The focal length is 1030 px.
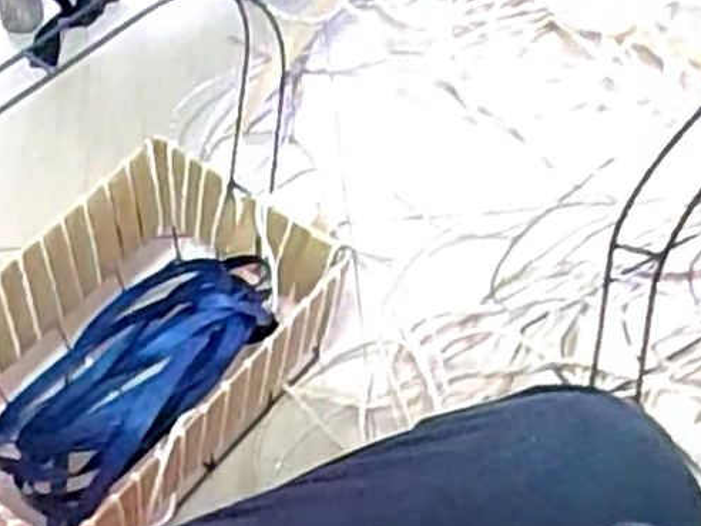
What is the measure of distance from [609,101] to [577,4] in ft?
0.491

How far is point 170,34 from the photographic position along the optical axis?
3.867 ft

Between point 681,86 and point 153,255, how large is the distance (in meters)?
0.583

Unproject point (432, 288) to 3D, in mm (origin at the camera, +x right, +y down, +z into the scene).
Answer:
(80, 25, 1032)

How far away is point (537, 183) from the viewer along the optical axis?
3.673 feet

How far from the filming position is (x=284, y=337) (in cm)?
83.8

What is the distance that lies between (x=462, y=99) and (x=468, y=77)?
0.99 inches

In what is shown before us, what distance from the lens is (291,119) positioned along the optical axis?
3.723 ft

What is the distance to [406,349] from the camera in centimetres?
91.8

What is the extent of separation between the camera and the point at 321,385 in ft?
3.125

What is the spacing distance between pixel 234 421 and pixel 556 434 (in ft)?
1.591

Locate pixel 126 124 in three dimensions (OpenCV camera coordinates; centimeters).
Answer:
(-27.4, -16.9, 124.9)

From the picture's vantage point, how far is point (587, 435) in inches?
15.52

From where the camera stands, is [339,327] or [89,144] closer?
[339,327]

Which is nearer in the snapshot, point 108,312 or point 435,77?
point 108,312

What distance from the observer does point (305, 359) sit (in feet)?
3.086

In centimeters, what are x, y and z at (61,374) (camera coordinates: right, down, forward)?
(-26.9, 10.4, 94.4)

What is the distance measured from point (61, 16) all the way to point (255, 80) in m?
0.286

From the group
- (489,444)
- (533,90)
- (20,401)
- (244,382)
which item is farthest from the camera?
(533,90)

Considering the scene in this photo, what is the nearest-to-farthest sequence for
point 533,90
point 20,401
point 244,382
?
1. point 244,382
2. point 20,401
3. point 533,90

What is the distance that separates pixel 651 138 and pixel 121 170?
56.1 cm

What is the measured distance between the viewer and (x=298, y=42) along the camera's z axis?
1.161 meters

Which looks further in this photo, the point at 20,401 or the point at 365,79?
the point at 365,79
